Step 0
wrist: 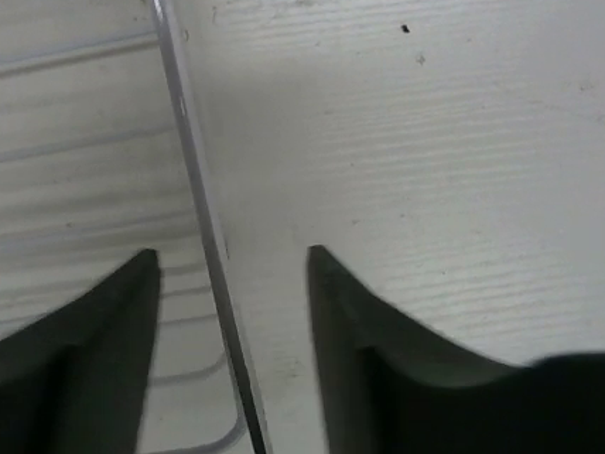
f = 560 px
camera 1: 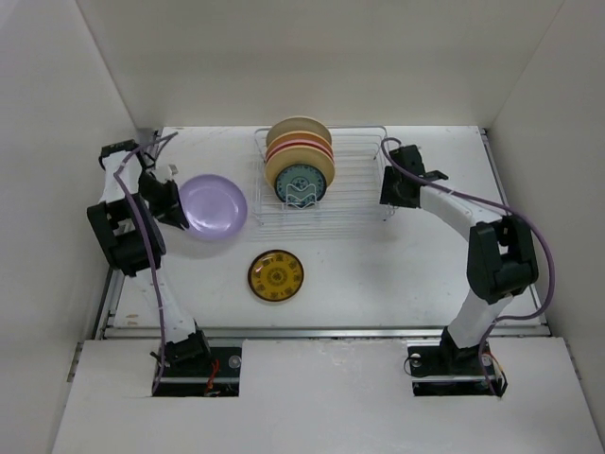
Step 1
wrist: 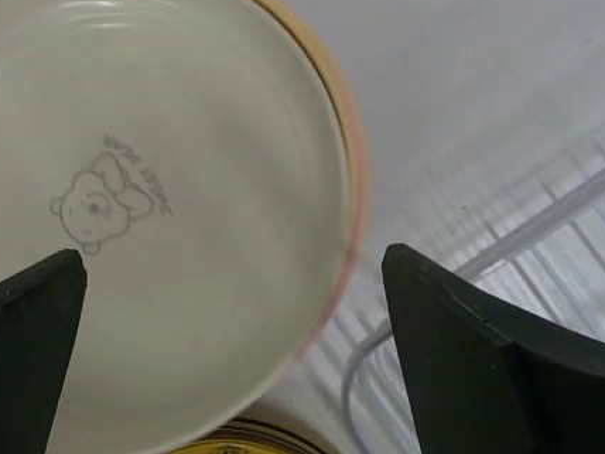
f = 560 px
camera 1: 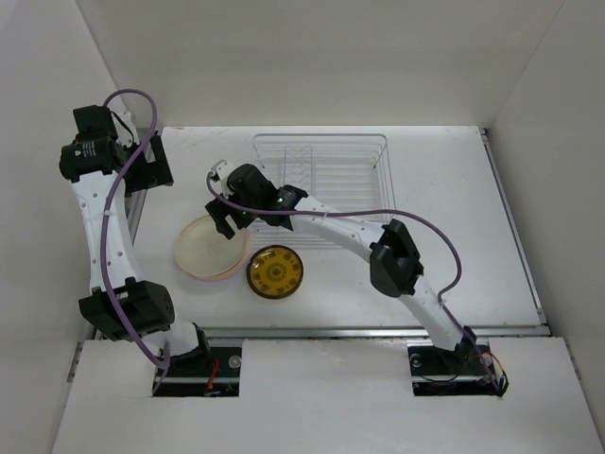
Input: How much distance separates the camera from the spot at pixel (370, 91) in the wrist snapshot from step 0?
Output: 20.3 cm.
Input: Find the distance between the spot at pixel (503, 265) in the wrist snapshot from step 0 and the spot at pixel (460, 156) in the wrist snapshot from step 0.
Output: Straight line: 4.8 cm.
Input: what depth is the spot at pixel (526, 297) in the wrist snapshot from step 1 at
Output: That's 25.5 cm.
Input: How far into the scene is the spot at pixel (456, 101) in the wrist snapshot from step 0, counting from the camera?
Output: Around 20.6 cm.
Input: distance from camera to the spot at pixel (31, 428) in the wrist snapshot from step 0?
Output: It's roughly 6.5 cm from the lens.
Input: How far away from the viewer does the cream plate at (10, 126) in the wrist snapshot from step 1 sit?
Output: Looks like 24.1 cm.
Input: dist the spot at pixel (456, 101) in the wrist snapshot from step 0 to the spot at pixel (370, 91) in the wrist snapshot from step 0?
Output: Looks like 3.1 cm.
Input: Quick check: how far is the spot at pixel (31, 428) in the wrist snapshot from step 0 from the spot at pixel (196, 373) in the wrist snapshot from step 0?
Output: About 17.4 cm apart.
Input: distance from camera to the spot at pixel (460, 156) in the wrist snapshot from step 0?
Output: It's about 21.2 cm away.
